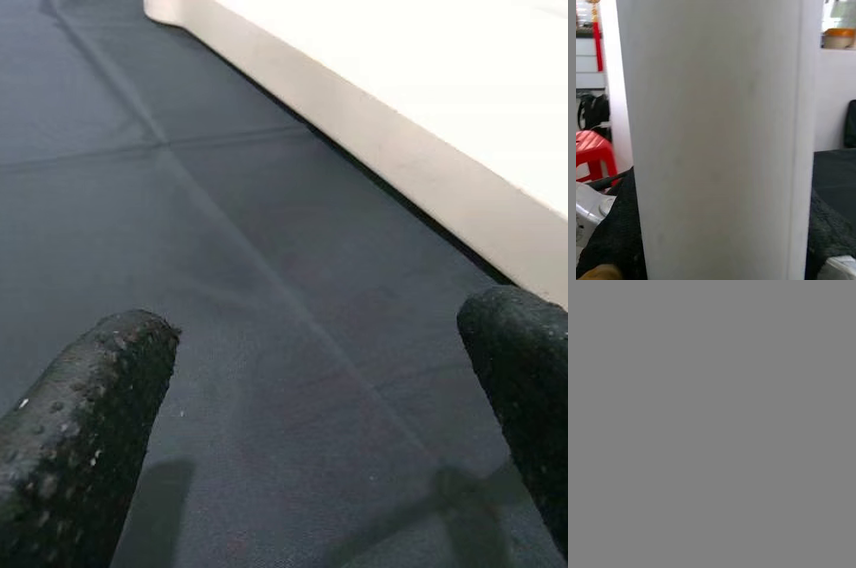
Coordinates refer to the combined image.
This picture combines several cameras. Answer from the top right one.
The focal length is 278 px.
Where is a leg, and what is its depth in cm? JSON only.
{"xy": [719, 160], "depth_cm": 5.7}
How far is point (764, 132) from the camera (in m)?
0.06
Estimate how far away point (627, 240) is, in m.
0.06
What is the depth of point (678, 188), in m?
0.06
